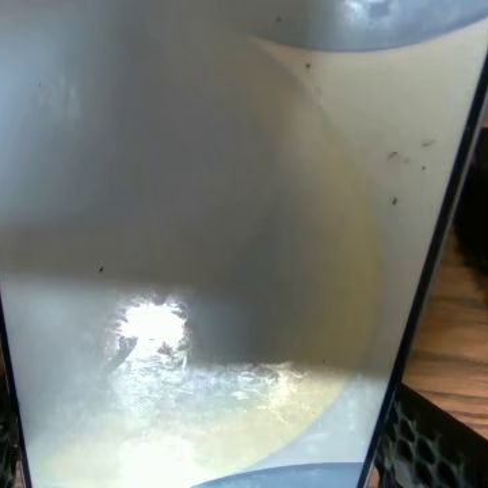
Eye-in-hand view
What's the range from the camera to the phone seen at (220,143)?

6.4 centimeters

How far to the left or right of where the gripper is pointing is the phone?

Right 0.3 centimeters

